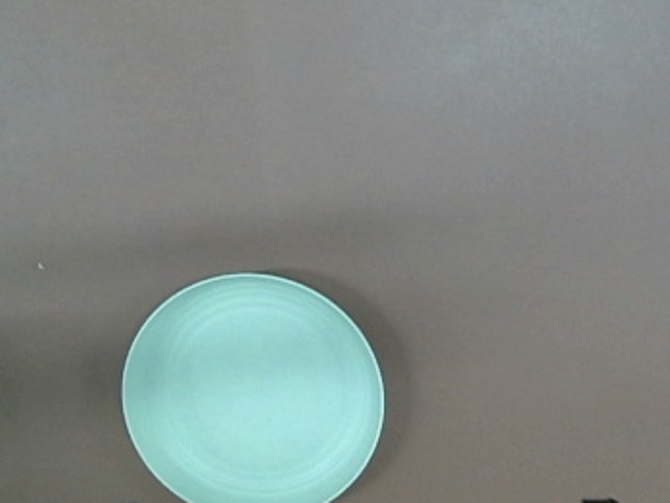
How far do you reckon pixel (356,463) is from the green plate at (254,396)? Answer in cm. Roughly is fine.
Answer: 11 centimeters
What's the 3D distance pixel (81,367) to pixel (62,139)? Answer in cm. Roughly is fine.
Answer: 20 centimeters
Are the camera and the green plate at (254,396) more than 50 centimeters apart? Reply YES or NO.
Answer: YES
From pixel (158,331), how far is pixel (127,62)? Answer in cm. Roughly is fine.
Answer: 22 centimeters
At what distance from the camera does pixel (14,260) appear? Answer in cm. Roughly is fine.
Answer: 67 centimeters
Tell me the distance from the camera to pixel (62,139). Answer in cm. Roughly is fine.
Answer: 64 centimeters
Estimate the distance from the camera to pixel (356,463). Answer in cm. Roughly is fine.
Answer: 64 centimeters
